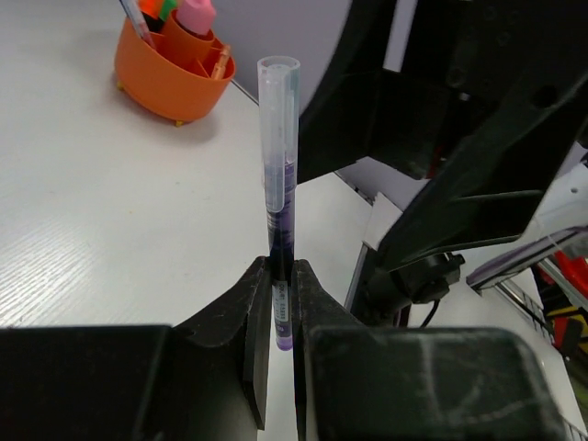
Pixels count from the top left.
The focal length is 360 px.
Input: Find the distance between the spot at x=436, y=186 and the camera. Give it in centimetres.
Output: It's roughly 12.6 cm from the lens.
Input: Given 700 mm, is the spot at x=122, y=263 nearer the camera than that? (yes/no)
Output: yes
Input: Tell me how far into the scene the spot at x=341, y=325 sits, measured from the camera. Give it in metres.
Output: Estimated at 0.079 m.
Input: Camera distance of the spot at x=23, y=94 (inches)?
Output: I'd say 15.6 in.
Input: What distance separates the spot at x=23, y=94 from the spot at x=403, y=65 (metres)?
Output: Just about 0.421 m.
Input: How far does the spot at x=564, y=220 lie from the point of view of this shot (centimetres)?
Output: I'd estimate 41.6 cm.
